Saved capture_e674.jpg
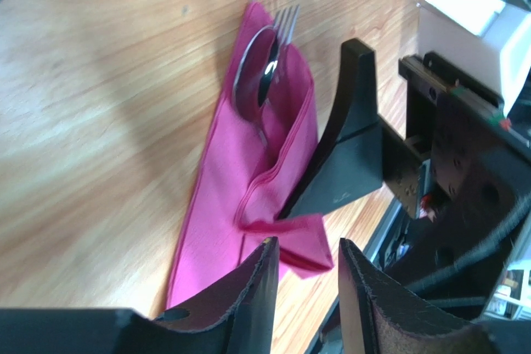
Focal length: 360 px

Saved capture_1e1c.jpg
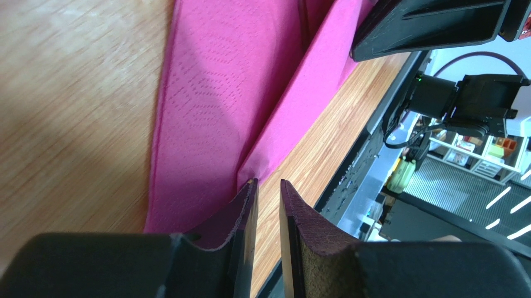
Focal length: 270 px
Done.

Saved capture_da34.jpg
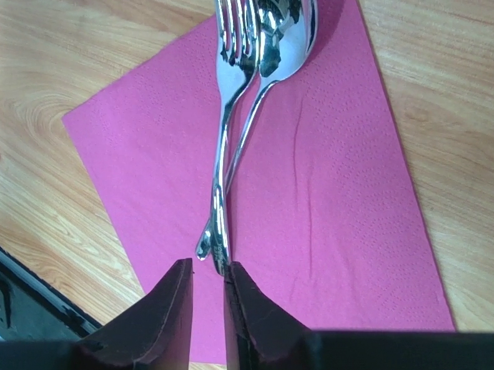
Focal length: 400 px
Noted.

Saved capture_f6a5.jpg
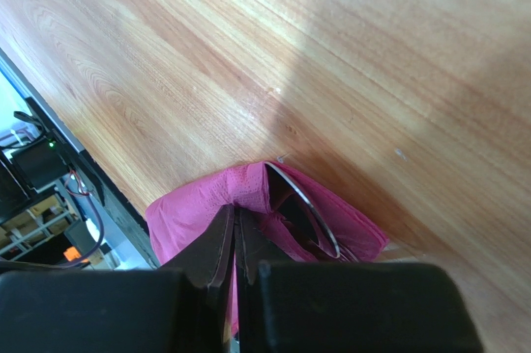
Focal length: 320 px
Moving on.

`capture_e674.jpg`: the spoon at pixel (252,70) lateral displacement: Left: 2.7cm.
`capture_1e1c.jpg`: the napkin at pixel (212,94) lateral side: Left.
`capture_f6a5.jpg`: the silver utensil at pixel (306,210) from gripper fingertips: 4.5cm.
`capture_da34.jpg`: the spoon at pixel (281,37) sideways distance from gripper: Right: 3.1cm.
